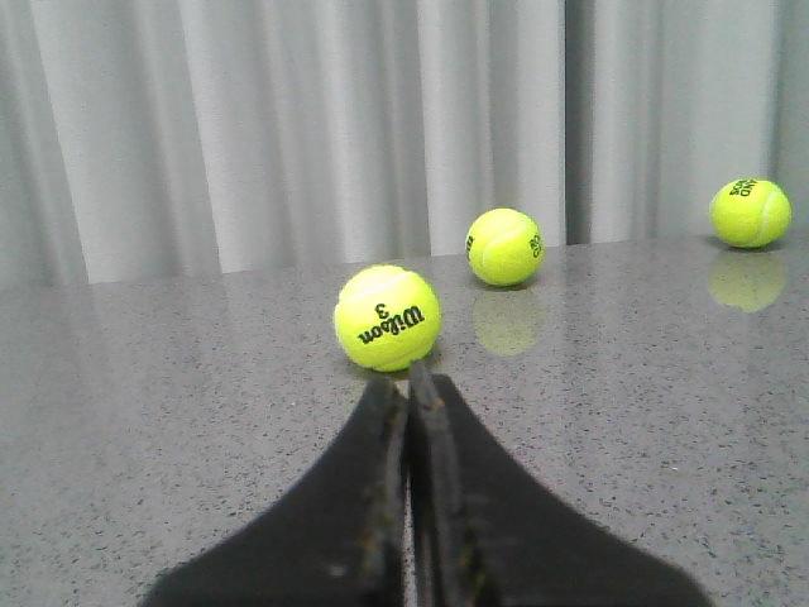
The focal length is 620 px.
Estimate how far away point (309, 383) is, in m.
0.395
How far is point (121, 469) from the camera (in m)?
0.319
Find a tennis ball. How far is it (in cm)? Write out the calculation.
Pixel: (388, 309)
Opposite edges: (334, 318), (440, 318)
Span in pixels = 440 - 334 = 106 px
Physical span ≈ 6.7 cm
Depth = focal length × physical span / span in pixels = 620 × 6.7 / 106 = 39.2 cm
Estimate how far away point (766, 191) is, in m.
0.566
